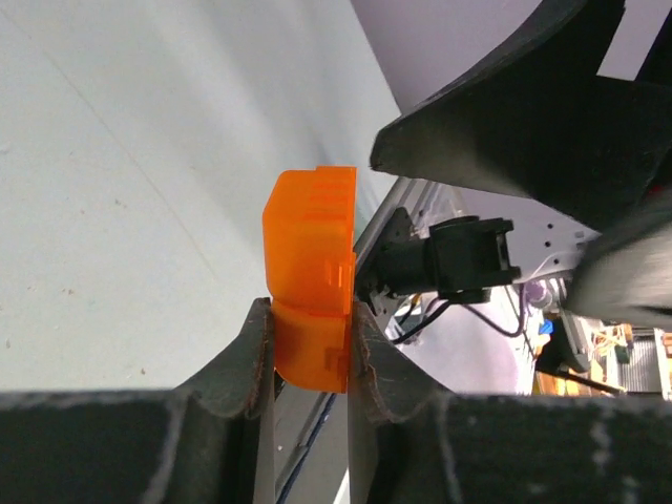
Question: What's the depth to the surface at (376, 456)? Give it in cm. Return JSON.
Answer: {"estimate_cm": 5.2}

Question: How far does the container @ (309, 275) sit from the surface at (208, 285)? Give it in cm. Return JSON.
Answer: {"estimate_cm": 25.1}

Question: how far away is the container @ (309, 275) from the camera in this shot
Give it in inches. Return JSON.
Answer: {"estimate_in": 4.4}

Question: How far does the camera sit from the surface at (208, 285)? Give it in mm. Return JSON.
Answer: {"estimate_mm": 345}

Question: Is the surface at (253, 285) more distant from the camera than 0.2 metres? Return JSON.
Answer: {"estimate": true}

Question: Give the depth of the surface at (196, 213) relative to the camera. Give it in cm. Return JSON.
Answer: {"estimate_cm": 34.6}

